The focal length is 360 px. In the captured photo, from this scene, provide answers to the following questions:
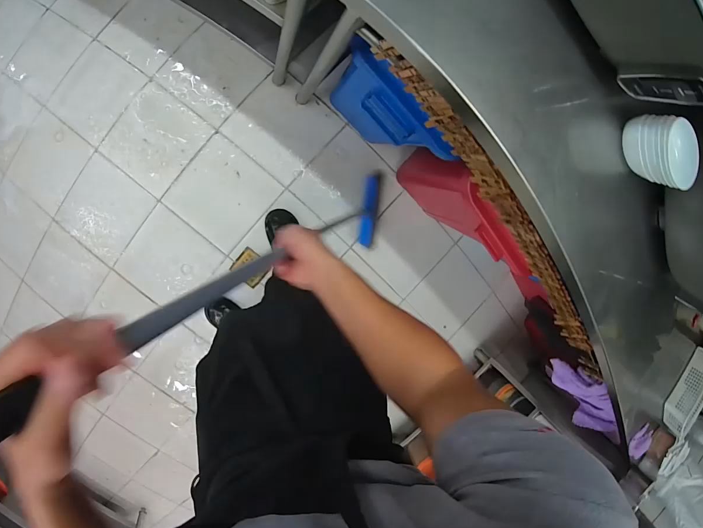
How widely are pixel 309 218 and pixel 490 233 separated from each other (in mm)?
624

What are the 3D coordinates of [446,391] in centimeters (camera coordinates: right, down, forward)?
(10.0, 12.6, 34.4)

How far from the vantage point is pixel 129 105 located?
93.2cm

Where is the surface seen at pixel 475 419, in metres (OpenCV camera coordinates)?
(0.109, 0.126, 0.270)

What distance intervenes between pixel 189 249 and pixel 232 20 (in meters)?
0.752

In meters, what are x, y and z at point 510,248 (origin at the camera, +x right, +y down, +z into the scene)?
(0.375, -0.042, 0.785)

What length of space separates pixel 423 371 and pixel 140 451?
4.980 ft

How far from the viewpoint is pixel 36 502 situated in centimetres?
13.2

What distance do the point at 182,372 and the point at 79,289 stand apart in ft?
1.683

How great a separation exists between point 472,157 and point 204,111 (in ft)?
2.898

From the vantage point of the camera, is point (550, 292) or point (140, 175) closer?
point (550, 292)

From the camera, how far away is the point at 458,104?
1.277ft

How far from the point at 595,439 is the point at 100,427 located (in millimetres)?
2035

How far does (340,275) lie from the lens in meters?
0.479

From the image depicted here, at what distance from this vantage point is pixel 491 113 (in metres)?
0.370

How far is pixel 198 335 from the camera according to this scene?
3.916ft

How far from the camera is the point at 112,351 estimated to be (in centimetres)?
18.3

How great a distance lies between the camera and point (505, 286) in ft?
4.789

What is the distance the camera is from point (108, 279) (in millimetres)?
1065
